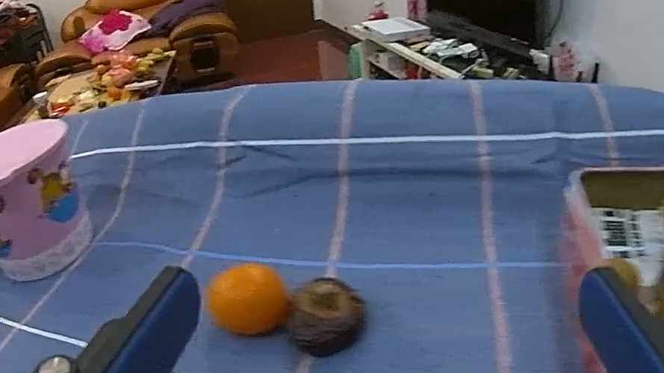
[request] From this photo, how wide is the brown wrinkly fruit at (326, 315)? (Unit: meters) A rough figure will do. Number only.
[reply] 0.04
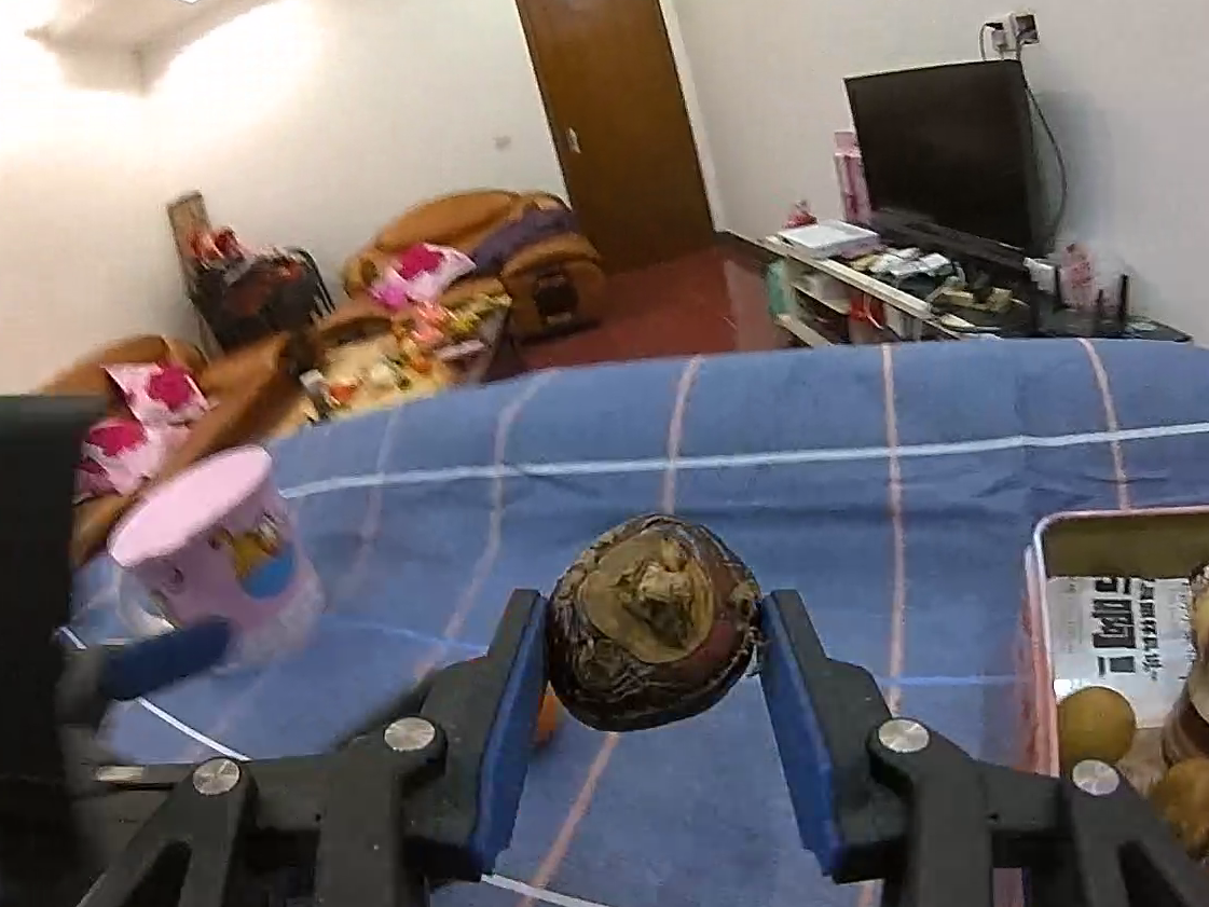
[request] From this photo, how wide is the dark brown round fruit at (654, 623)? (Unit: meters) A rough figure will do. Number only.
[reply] 0.04
